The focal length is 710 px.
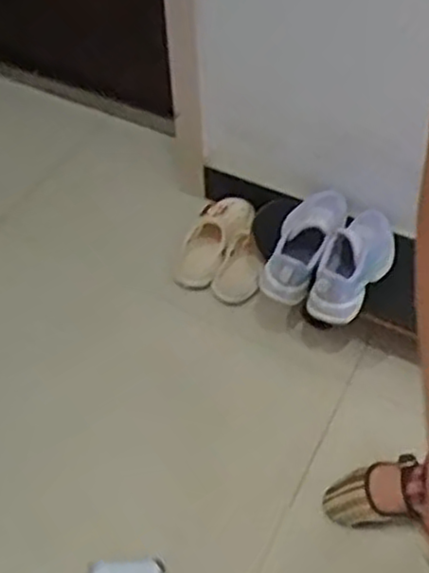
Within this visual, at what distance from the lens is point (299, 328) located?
1297mm

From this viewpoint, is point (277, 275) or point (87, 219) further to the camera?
point (87, 219)

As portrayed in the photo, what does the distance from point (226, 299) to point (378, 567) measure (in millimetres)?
501

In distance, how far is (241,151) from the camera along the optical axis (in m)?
1.338

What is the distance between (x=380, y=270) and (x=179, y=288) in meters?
0.363

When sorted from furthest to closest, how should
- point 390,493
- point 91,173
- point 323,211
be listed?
point 91,173 > point 323,211 > point 390,493

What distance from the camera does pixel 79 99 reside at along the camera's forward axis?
1.505 metres

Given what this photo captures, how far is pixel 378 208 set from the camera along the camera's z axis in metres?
1.280

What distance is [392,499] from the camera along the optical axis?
1.072 metres

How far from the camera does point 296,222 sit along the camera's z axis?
3.972 ft

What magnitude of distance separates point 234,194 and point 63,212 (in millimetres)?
521

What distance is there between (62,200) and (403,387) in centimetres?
92.1

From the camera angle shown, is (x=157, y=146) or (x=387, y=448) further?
(x=157, y=146)

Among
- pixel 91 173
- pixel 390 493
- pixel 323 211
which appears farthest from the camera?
pixel 91 173

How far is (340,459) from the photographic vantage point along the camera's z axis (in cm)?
118.1

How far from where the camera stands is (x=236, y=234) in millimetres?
1378

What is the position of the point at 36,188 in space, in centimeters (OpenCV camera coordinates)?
(-40.8, -22.6, 164.9)

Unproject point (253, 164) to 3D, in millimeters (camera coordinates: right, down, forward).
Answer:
(74, -233, 1356)

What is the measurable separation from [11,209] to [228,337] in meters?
0.683

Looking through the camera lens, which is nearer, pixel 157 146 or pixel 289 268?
pixel 289 268

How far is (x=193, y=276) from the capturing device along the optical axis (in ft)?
4.488

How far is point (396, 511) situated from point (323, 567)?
0.137m

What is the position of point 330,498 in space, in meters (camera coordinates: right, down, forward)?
(0.176, 0.320, 1.110)
